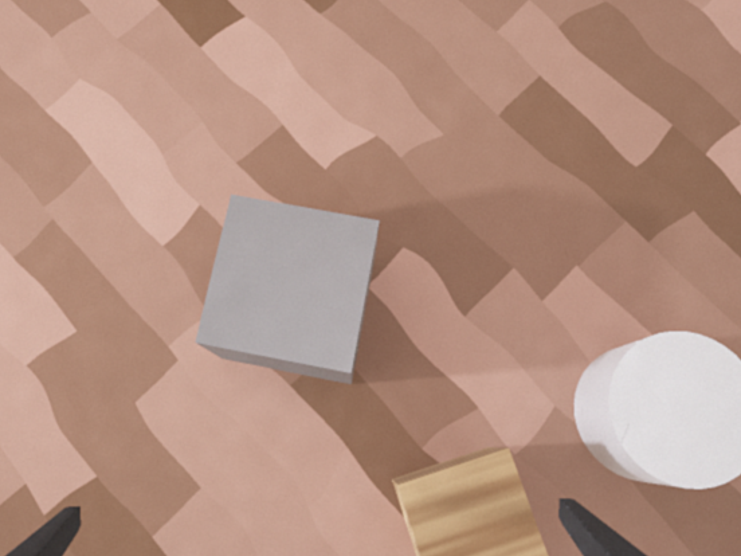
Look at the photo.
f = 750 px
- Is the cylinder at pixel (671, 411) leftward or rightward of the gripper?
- Right
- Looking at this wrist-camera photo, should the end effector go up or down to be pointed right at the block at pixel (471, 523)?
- Down
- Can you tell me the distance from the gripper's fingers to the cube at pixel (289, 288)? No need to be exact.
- Approximately 2 inches
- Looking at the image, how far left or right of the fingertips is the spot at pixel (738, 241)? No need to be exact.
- Right 5 inches
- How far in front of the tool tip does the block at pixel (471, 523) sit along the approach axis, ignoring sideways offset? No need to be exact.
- Approximately 1 inch
